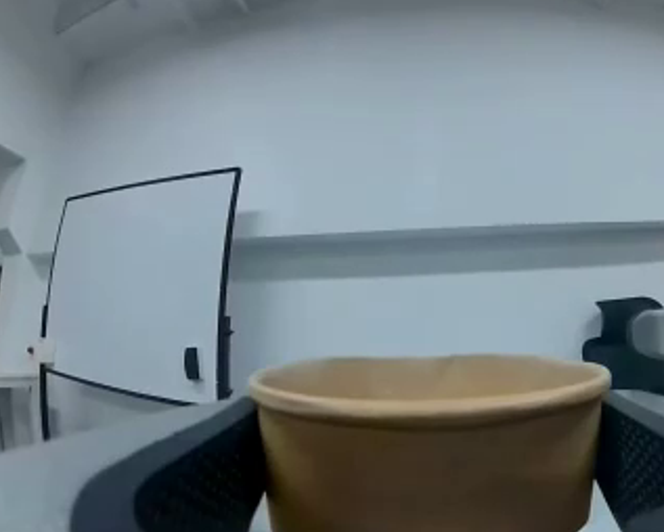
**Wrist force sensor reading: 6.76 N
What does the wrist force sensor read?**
6.76 N

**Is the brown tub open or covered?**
Open at the top.

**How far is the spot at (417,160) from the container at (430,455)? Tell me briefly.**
Just about 1.33 meters.

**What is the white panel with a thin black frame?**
It is a whiteboard.

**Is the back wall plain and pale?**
Yes, the back wall is plain and pale.

